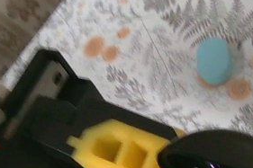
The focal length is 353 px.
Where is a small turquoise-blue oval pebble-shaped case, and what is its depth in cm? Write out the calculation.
Pixel: (214, 62)
Opposite edges: (214, 36), (214, 84)
Apparent size = 84 - 36 = 48 px
Actual size ~ 6.2 cm
Depth = focal length * actual size / apparent size = 353 * 6.2 / 48 = 45.6 cm
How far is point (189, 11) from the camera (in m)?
0.51
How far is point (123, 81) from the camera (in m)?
0.51
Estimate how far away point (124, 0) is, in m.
0.58
